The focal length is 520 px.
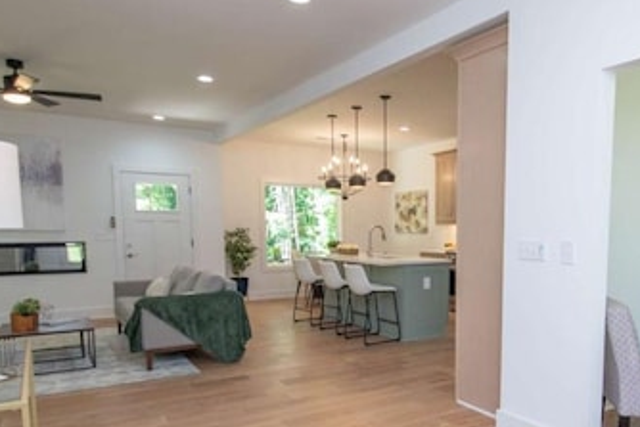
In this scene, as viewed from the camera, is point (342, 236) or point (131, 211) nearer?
point (131, 211)

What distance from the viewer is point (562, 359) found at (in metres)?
2.53

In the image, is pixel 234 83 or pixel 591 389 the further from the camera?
pixel 234 83

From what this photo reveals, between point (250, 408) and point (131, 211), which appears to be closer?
point (250, 408)

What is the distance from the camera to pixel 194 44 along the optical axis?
4.64m

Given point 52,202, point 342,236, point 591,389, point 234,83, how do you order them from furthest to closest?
point 342,236
point 52,202
point 234,83
point 591,389

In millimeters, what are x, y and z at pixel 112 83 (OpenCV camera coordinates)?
(-2060, -1301, 6068)

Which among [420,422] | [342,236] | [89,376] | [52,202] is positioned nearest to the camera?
[420,422]

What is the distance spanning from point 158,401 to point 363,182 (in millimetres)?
4280

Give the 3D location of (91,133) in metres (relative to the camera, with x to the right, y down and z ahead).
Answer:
(-3.05, -1.05, 8.09)

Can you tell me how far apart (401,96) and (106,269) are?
494 centimetres

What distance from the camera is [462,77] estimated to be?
356 cm

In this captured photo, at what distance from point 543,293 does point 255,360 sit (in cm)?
314

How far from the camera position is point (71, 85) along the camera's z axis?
6.21m

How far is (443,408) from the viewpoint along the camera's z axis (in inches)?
134

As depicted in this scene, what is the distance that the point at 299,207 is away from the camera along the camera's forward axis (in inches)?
379

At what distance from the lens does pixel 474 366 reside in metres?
3.36

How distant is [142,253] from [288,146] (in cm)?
298

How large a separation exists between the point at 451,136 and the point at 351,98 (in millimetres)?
2868

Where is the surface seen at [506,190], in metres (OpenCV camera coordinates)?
(1.11, -0.14, 2.95)

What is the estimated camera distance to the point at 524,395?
9.10 ft

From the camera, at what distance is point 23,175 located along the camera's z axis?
7697mm

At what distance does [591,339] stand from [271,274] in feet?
24.1
